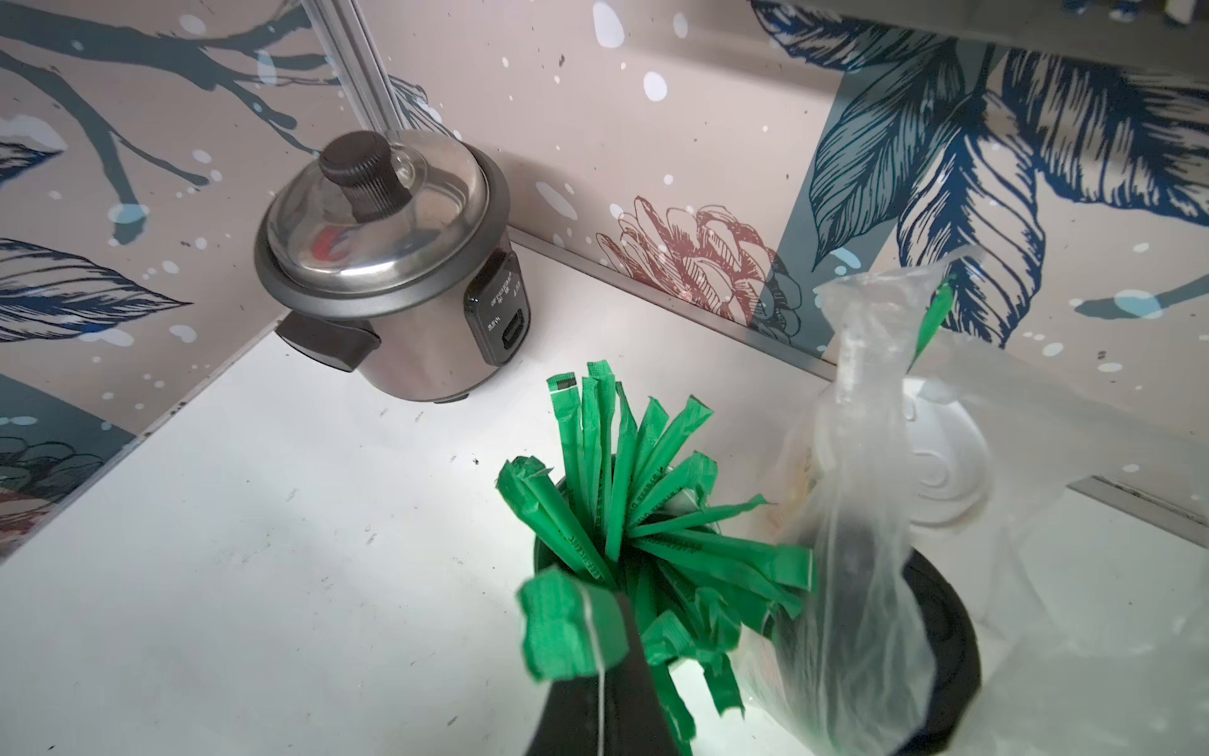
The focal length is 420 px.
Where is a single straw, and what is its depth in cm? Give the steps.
Position in the image: (563, 620)
Edges: (526, 627), (622, 616)
Size in the image = sqrt((622 - 526)**2 + (627 - 616)**2) = 97 px
True size ~ 1.9 cm
Distance = focal length * true size / size in the image = 420 * 1.9 / 97 = 8.2 cm
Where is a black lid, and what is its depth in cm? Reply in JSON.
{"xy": [942, 629], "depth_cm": 18.3}
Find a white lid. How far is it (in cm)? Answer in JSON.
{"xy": [949, 460], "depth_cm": 21.9}
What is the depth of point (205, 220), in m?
0.48
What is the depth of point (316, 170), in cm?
35.0
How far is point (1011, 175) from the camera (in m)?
0.30
